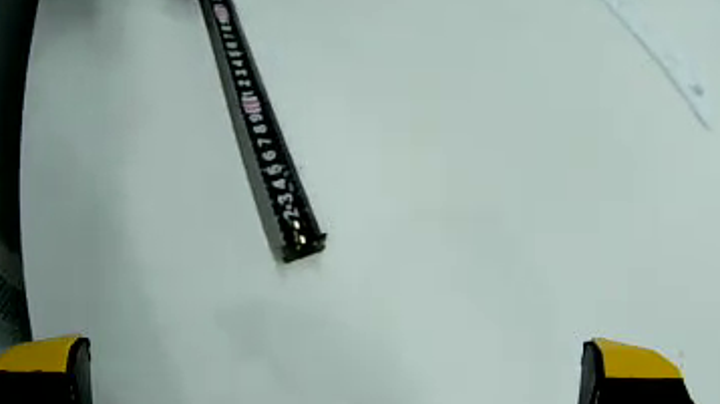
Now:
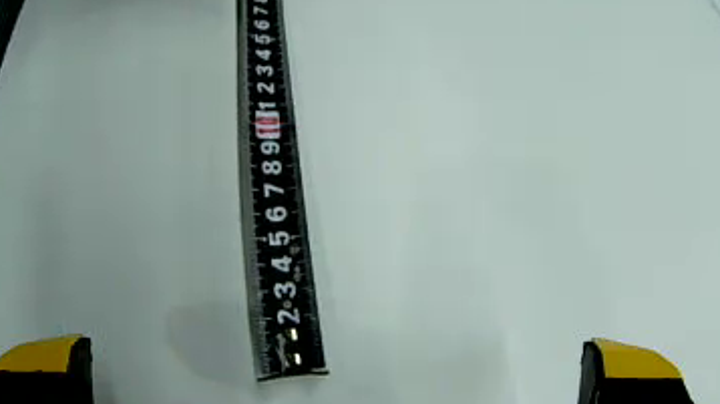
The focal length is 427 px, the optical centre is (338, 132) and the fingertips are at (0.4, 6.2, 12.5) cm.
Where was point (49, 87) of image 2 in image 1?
[66, 121]
